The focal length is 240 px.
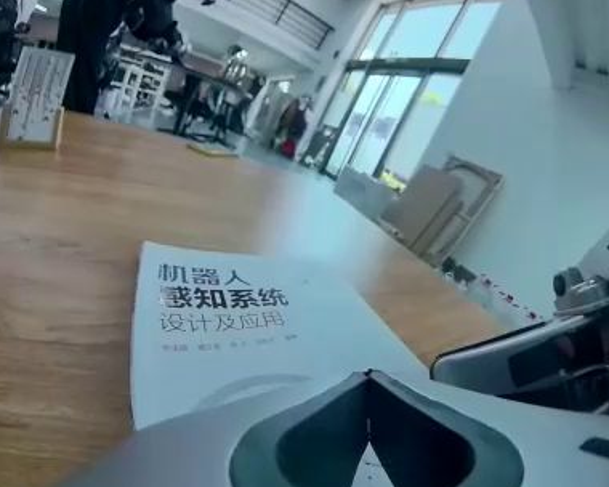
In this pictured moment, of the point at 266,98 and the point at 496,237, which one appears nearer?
the point at 496,237

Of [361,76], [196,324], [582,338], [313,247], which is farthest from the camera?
[361,76]

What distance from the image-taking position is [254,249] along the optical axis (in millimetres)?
278

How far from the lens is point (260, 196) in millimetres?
465

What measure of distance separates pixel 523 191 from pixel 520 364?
262.0 centimetres

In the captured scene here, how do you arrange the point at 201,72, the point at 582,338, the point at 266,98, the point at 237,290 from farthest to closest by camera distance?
the point at 266,98 > the point at 201,72 > the point at 237,290 > the point at 582,338

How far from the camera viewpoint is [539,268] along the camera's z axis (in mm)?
1535

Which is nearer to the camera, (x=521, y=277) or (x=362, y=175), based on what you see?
(x=521, y=277)

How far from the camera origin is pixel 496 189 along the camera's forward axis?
1.92 m

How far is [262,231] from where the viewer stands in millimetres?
329

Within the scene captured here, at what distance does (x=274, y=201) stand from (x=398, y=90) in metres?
4.31

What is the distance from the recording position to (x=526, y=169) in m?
1.71

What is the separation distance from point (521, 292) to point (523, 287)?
48 millimetres

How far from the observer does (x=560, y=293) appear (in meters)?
0.12

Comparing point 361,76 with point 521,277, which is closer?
point 521,277

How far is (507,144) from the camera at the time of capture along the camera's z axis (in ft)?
6.16

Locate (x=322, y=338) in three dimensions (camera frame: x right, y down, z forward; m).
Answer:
(0.013, 0.074, 0.182)

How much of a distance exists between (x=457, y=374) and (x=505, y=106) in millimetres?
3152

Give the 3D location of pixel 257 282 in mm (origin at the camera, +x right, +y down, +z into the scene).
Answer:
(-42, 34, 216)

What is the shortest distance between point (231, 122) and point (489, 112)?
120.77 inches

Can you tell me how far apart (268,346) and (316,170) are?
507.9cm

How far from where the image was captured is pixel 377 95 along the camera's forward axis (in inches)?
155.25

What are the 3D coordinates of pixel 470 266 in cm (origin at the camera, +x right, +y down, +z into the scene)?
(165.9, 23.3, 207.3)
